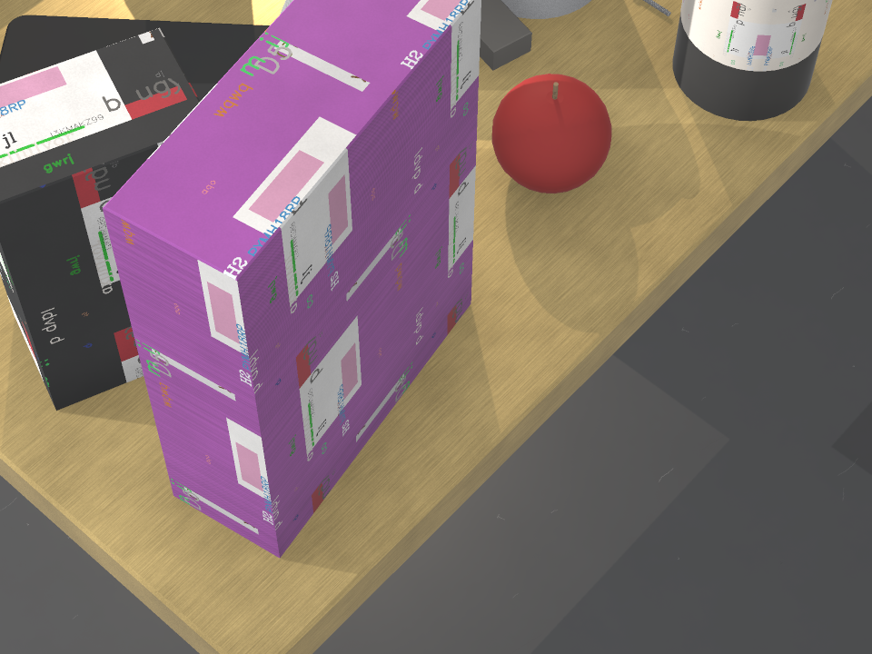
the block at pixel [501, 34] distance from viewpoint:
38.9 in
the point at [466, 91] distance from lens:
30.0 in
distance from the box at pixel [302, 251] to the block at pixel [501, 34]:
13.4 in
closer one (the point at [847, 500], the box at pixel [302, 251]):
The box at pixel [302, 251]
